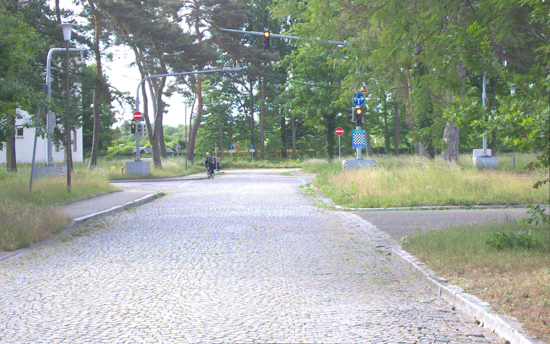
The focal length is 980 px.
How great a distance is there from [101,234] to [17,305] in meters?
8.66

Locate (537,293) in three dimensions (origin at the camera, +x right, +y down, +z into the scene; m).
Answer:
(2.44, 1.15, 9.09)

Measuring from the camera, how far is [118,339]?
8036 millimetres

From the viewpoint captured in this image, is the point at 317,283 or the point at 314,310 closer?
the point at 314,310

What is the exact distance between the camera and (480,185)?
27.9m

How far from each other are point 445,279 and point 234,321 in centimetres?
358

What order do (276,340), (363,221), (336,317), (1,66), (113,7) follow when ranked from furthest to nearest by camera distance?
(113,7), (363,221), (1,66), (336,317), (276,340)

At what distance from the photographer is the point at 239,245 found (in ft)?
52.0

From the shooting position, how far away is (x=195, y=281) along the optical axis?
11.5 metres

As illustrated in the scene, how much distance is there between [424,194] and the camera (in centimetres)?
2686

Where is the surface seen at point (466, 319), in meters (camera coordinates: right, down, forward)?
(1.81, 1.40, 9.17)

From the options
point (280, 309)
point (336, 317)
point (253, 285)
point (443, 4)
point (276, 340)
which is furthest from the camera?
point (443, 4)

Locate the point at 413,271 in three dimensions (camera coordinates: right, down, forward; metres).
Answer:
(1.85, 1.36, 12.95)

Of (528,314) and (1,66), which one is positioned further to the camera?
(1,66)

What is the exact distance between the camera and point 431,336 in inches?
314

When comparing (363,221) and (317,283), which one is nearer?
(317,283)

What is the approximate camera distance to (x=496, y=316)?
8643 mm

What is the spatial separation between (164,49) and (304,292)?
6033cm

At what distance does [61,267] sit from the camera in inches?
531

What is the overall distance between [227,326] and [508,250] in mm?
5042

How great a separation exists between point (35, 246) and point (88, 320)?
8639 millimetres

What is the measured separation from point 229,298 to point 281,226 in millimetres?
9908

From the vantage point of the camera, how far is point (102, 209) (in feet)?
83.6
